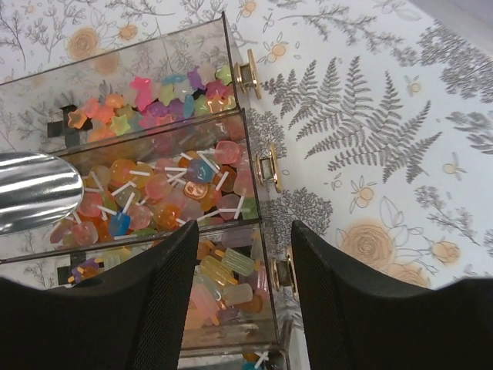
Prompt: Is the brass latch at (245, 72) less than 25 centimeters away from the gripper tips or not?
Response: yes

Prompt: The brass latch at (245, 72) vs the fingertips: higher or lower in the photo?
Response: higher

